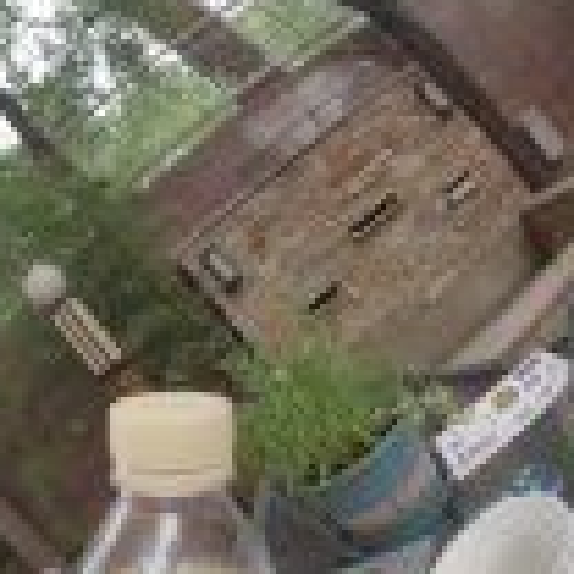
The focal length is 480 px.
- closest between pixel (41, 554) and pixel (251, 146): Pixel (41, 554)
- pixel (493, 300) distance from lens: 11.5 feet
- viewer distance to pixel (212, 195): 11.2 feet
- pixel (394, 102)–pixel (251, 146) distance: 4.1 feet
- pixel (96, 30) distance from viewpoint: 11.1 feet
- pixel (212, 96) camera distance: 11.6 feet
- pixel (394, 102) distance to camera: 12.1 feet
